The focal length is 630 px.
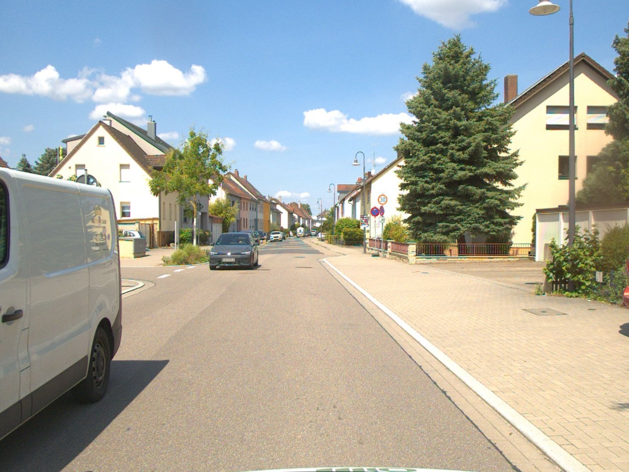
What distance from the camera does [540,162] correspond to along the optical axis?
36.5 m

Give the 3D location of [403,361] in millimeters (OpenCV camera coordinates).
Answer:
(1091, 1459, 7727)

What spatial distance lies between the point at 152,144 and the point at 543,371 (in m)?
58.8

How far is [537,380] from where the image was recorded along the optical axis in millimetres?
6503

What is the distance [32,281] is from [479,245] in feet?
112

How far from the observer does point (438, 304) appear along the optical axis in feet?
43.6

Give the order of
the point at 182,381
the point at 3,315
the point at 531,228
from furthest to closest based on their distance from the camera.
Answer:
the point at 531,228, the point at 182,381, the point at 3,315

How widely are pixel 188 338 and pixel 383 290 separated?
8208mm

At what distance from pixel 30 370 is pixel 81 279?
1.13 m

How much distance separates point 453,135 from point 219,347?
26345 millimetres

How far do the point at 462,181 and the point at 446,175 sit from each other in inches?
51.6

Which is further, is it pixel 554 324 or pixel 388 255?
pixel 388 255

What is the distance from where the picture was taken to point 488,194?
30241 mm

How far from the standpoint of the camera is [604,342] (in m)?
8.43

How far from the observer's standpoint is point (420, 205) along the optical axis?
104ft

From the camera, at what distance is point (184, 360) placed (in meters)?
7.80

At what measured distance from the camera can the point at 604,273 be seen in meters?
13.4

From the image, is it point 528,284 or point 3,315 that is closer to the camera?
point 3,315

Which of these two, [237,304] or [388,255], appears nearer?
[237,304]

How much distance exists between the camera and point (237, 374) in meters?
6.96

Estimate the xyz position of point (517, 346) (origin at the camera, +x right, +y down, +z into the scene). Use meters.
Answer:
(2.72, 1.41, 8.46)

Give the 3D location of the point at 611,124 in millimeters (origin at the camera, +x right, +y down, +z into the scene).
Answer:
(15003, -5342, 31607)

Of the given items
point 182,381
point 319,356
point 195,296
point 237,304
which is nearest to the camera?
point 182,381
